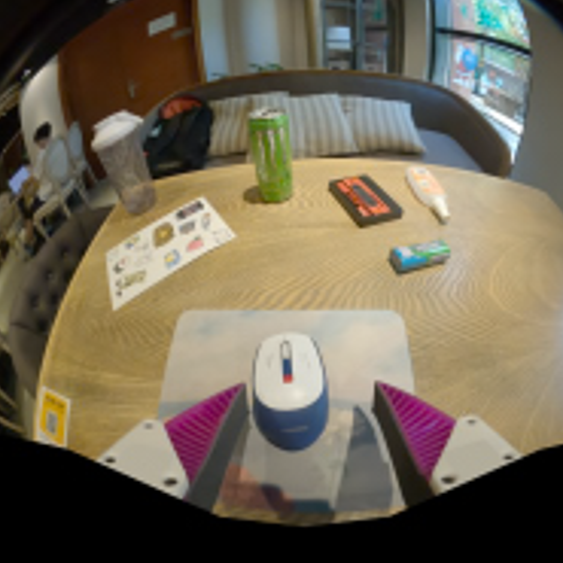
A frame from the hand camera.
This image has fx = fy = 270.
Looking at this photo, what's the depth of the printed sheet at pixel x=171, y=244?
~0.397m

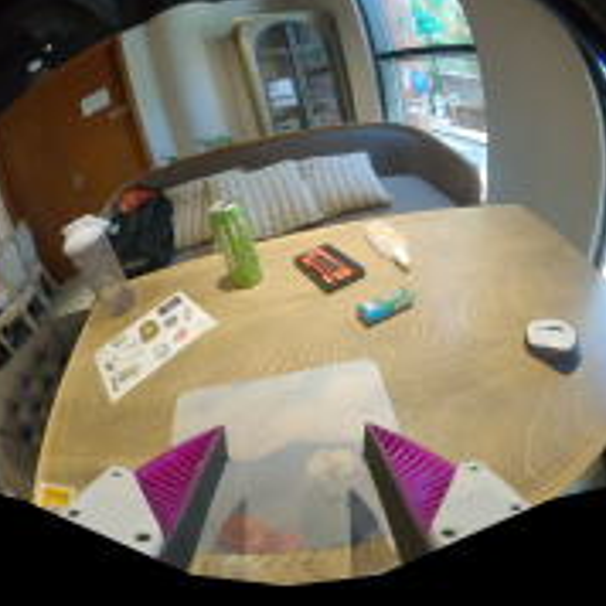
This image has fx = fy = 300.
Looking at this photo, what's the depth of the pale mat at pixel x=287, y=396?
~0.340m

